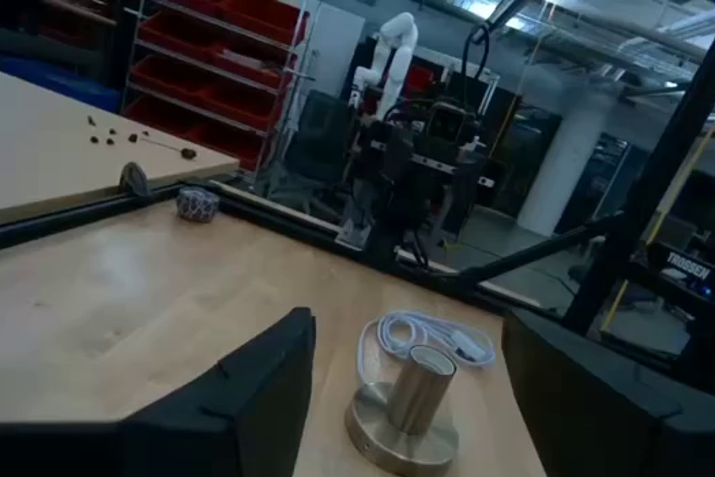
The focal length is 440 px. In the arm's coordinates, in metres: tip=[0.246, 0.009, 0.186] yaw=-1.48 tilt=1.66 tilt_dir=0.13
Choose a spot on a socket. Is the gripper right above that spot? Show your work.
Socket: pixel (409, 409)
Spot straight below the gripper: below the picture
Offset right in the picture ~ 0.079 m
Offset up in the picture ~ 0.208 m
Picture right, in the arm's axes = (cos(yaw), sin(yaw)) = (cos(-1.48), sin(-1.48)) = (0.091, -0.996)
Picture up, in the arm's axes = (-sin(yaw), cos(yaw)) = (0.996, 0.091)
Move = offset right * picture right + offset up * picture up = 0.079 * (0.091, -0.996) + 0.208 * (0.996, 0.091) = (0.214, -0.060) m
Target = tip + move = (0.246, 0.009) + (0.214, -0.060) = (0.460, -0.051) m
Distance to move = sqrt(0.214**2 + (-0.060)**2) = 0.222 m
Lined up (within 0.02 m)? 0.222 >= 0.02, so no
